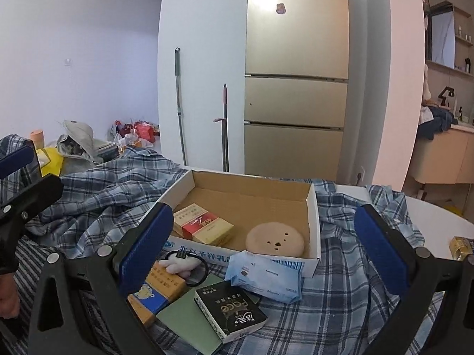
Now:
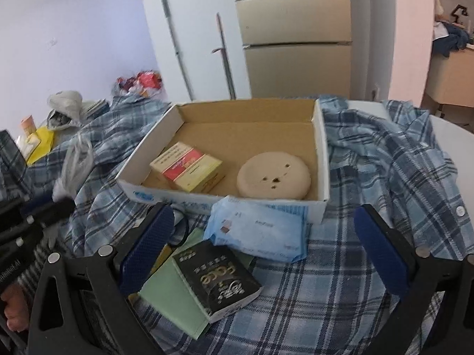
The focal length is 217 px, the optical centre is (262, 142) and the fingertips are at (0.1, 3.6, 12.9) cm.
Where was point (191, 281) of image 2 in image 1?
[212, 309]
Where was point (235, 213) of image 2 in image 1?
[251, 263]
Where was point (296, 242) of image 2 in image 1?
[295, 287]
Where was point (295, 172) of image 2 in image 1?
[292, 239]
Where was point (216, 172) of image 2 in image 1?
[228, 233]
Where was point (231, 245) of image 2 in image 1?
[245, 286]
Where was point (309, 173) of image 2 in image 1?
[303, 240]
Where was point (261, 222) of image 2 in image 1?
[270, 271]
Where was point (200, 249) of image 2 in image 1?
[219, 287]
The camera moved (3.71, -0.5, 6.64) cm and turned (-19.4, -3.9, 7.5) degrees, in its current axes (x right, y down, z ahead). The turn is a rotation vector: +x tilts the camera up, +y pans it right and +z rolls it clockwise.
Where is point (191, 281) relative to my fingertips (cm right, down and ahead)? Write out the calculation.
Same point in image 1: (212, 309)
Lens distortion: too large to triangulate
Depth ~ 13.2 cm
Right of the camera ~ -5.3 cm
Down from the camera ~ 10.4 cm
From the fingertips = (right, down, depth) - fingertips = (-5.3, 10.4, 13.2) - (0.1, 3.6, 12.9) = (-5.4, 6.8, 0.3) cm
Would closing now pinch that exact spot? no
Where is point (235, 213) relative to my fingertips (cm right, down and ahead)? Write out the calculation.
Same point in image 1: (251, 263)
Lens distortion: large, but it has little effect on this depth
Without the rotation = (251, 263) rotated by (19.4, 3.9, -7.5) degrees = (276, 179)
Shift in x = 276 - 235 = 41 px
Pixels from centre = 276 - 262 = 14 px
Depth = (focal length * move right - pixels from centre * move ahead) / shift = (217 * 3.71 - 14 * 6.64) / 41 = (805.07 - 92.96) / 41 = 712.11 / 41 = 17.4 cm
Right of the camera ~ -2.2 cm
Down from the camera ~ 6.0 cm
From the fingertips = (right, down, depth) - fingertips = (-2.2, 6.0, 17.4) - (0.1, 3.6, 12.9) = (-2.3, 2.4, 4.5) cm
Would closing now pinch that exact spot? no
